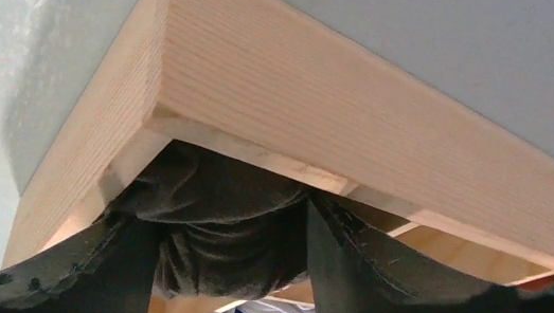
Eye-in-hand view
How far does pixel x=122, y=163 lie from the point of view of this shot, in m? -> ~0.095 metres
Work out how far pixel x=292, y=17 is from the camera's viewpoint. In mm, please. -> ~125 millimetres
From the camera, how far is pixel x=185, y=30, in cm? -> ~9.3 centimetres
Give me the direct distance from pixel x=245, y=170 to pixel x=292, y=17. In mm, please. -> ~44 millimetres
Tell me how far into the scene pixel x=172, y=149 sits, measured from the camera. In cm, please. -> ~11.2 centimetres
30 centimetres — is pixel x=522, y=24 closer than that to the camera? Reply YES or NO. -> YES
